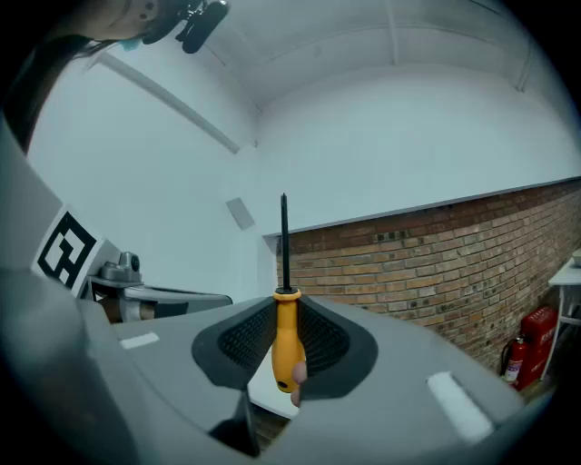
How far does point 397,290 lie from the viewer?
61.7 cm

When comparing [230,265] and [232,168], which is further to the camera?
[232,168]

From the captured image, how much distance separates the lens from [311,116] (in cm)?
99.3

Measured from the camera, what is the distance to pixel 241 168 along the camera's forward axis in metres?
0.94

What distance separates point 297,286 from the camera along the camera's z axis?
901 mm

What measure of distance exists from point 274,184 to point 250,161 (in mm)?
293

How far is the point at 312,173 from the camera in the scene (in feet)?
2.84

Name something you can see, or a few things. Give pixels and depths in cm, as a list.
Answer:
- screwdriver [286, 337]: 9.5 cm

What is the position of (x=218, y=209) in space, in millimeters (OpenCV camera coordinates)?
(-473, -136, 844)

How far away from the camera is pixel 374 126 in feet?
2.37

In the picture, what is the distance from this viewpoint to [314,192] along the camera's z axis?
0.83m

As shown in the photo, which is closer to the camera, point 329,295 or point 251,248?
point 329,295

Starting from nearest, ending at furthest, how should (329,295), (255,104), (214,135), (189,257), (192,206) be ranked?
(189,257)
(192,206)
(329,295)
(214,135)
(255,104)

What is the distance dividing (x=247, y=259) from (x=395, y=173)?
1056 millimetres

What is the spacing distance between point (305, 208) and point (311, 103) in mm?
1119

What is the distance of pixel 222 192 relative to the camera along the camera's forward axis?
897mm

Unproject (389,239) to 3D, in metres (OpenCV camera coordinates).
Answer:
(0.595, 0.057, 0.699)

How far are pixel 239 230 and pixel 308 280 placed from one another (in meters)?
0.60
